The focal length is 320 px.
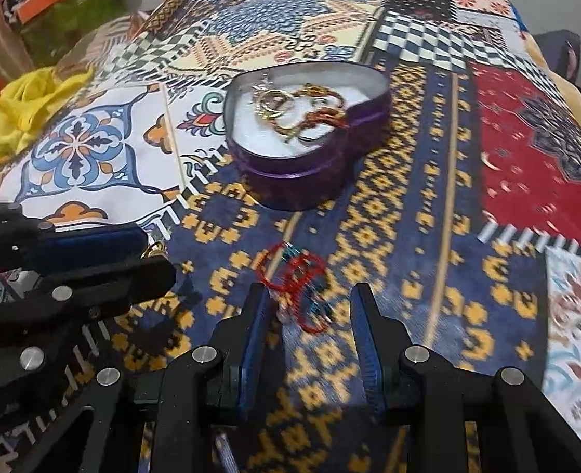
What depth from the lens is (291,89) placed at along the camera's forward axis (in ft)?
0.609

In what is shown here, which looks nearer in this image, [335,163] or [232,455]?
[232,455]

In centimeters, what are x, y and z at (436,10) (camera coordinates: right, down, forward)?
(26.4, -40.7, 43.3)

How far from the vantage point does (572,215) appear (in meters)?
0.122

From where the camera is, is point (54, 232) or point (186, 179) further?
point (186, 179)

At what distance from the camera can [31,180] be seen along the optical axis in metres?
0.157

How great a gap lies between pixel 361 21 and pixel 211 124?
0.170 meters

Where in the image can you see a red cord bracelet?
(296, 281)

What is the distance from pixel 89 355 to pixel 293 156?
0.428 ft

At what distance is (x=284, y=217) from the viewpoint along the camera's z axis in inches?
6.14

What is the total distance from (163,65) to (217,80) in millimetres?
73

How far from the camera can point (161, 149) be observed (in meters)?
0.200

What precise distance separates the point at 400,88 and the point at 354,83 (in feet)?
0.169

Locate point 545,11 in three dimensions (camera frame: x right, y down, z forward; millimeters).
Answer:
(1061, -920, 758)

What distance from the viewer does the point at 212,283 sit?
0.459 ft

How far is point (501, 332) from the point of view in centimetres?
10.1

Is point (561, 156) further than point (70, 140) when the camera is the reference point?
No

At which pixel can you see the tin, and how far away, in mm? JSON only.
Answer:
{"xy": [309, 126], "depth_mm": 134}

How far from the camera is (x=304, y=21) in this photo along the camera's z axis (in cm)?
24.6
